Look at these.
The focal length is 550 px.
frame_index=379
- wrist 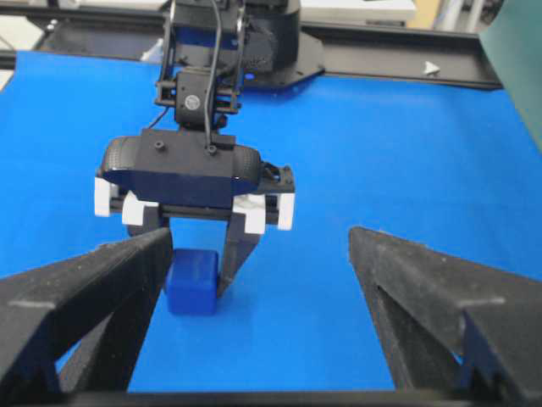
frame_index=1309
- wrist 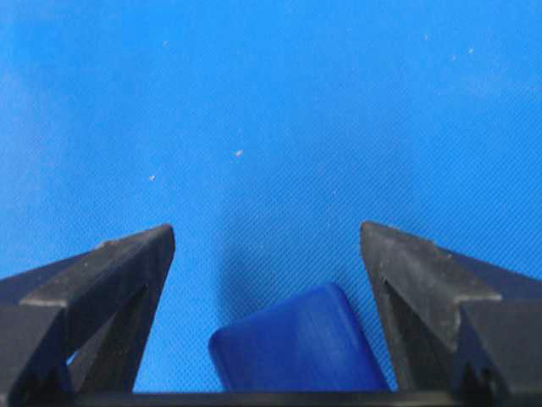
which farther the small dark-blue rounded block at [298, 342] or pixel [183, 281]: pixel [183, 281]
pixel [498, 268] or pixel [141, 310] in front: pixel [498, 268]
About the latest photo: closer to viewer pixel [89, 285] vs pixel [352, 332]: pixel [89, 285]
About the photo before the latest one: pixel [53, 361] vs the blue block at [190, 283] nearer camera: pixel [53, 361]
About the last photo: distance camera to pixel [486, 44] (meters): 0.214
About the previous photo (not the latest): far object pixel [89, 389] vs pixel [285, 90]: pixel [285, 90]
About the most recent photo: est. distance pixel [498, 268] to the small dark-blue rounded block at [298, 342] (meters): 0.068
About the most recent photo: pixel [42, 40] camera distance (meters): 0.233
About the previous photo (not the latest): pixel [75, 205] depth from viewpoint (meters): 0.538
